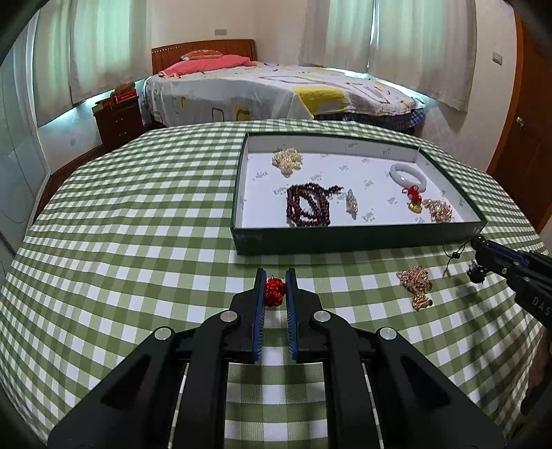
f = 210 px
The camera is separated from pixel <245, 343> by 6.8 cm.
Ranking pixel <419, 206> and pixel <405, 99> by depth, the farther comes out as pixel <405, 99>.
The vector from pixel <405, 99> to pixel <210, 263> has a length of 155.2 cm.
